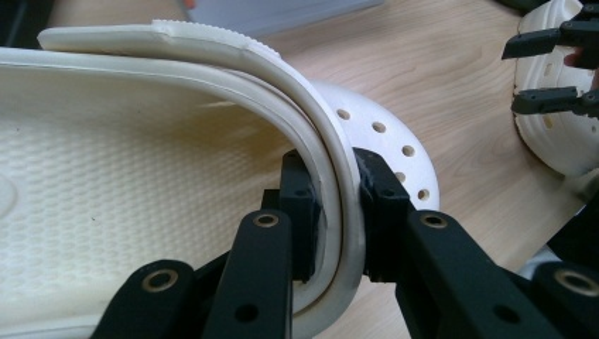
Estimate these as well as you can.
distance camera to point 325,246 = 89 millimeters
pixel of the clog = 143,175
